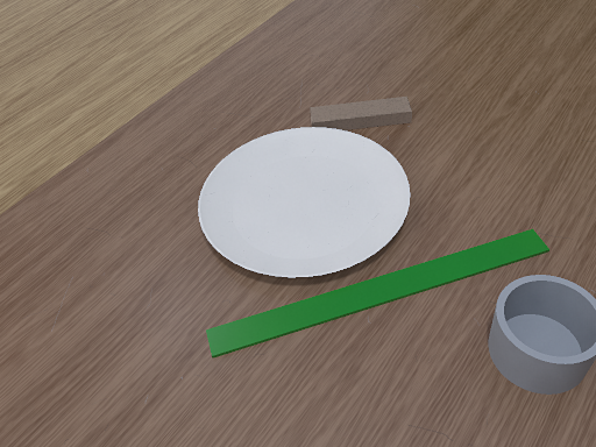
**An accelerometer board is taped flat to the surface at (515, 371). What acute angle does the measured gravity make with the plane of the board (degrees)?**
2

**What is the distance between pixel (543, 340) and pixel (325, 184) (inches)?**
9

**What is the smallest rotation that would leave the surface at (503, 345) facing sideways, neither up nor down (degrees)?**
1

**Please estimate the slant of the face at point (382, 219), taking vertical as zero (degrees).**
69

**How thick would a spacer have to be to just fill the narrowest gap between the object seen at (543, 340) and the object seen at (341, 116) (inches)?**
9

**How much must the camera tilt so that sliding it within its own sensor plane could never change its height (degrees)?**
43

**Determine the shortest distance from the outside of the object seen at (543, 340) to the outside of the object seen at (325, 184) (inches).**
4

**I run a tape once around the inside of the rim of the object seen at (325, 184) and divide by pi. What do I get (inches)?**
7

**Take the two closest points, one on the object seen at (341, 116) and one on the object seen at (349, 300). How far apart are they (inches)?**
7

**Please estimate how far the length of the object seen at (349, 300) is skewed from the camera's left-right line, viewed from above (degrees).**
17

